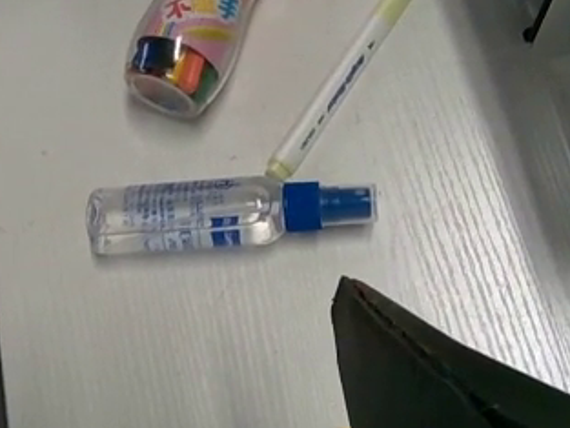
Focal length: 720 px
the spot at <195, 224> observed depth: 321 mm
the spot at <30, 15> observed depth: 391 mm
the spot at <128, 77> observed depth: 335 mm
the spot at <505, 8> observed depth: 360 mm
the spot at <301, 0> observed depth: 373 mm
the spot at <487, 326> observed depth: 320 mm
